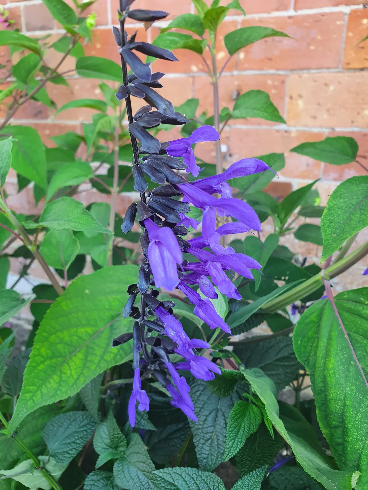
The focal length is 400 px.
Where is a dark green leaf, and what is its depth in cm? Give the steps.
Location: (330, 150)
Opposite edges: (290, 150), (357, 150)
Span in the image = 357 - 290 = 67 px
True span ≈ 6.5 cm
Distance from the camera = focal length · true span / span in the image = 400 · 6.5 / 67 = 38.8 cm
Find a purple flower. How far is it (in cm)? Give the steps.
Location: (163, 255)
Opposite edges: (148, 218), (170, 290)
Span in the image = √((170 - 148)² + (290 - 218)²) = 75 px
True span ≈ 3.9 cm
Distance from the camera = focal length · true span / span in the image = 400 · 3.9 / 75 = 20.8 cm
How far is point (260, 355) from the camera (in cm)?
38.5
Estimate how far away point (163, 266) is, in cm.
20.7
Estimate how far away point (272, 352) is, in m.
0.38
